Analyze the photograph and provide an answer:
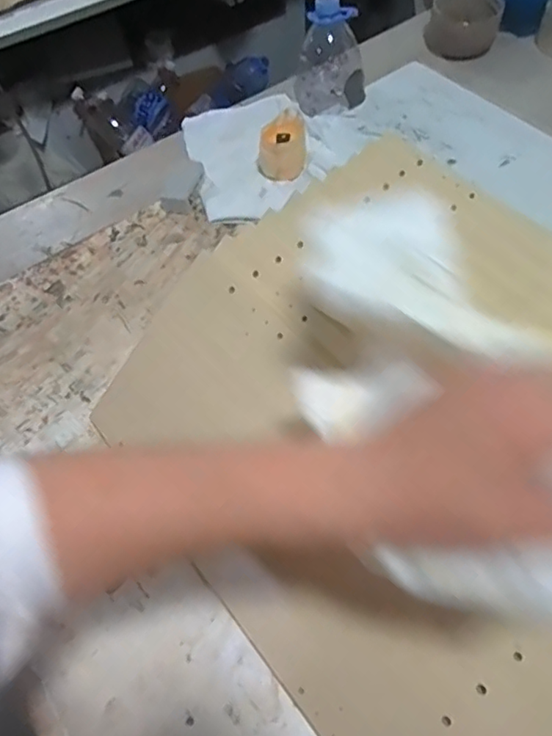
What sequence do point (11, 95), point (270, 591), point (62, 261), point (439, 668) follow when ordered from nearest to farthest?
point (439, 668)
point (270, 591)
point (62, 261)
point (11, 95)

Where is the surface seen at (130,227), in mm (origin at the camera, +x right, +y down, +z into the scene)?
(-181, -174, 701)

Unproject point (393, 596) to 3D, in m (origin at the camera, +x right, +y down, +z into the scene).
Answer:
(0.081, 0.157, 0.378)

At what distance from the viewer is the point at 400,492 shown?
9.38 inches

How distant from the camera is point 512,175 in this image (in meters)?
0.725

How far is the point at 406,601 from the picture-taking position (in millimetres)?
374

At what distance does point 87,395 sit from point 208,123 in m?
0.459

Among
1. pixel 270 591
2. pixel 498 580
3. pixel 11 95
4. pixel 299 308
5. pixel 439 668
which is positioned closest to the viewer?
pixel 498 580

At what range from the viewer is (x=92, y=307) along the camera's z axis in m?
0.637

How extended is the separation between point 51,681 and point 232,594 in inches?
6.03

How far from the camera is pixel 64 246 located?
0.693m

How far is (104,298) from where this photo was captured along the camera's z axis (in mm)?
644

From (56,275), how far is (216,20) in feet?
4.482

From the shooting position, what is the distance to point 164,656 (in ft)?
1.408

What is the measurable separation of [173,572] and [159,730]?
11.2 cm

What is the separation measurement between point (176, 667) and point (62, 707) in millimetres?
87

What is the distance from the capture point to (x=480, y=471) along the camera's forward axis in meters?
0.223

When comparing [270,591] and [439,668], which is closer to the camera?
[439,668]

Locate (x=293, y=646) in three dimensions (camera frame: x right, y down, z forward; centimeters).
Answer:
(1.3, 20.3, 40.1)

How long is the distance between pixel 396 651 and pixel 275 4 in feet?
6.130

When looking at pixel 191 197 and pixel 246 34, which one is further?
pixel 246 34

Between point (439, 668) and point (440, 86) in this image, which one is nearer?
point (439, 668)

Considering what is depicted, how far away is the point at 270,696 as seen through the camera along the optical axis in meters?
0.409
